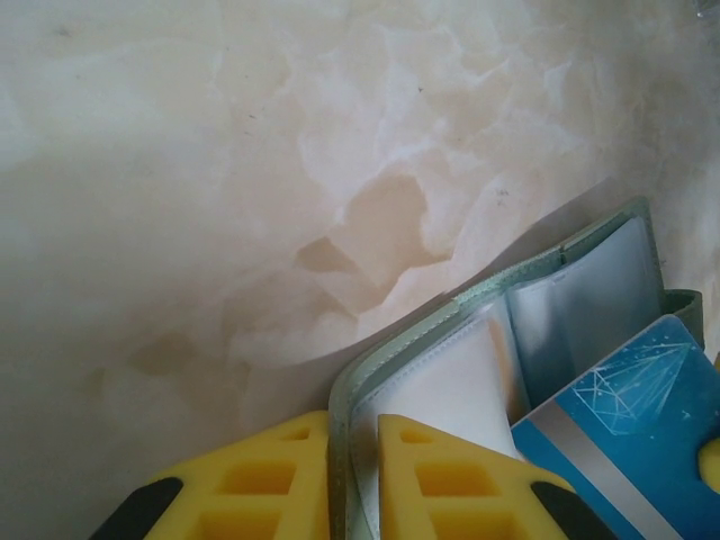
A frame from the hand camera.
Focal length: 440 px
[request] If the gripper's shell got scuffed by the blue credit card at pixel x=630, y=428, which side, right or left in the camera's view, would the scuff least likely be on?
[reply] left
[request] If only the right half of the picture were kept, would the blue credit card at pixel x=630, y=428 be cropped out?
[reply] no
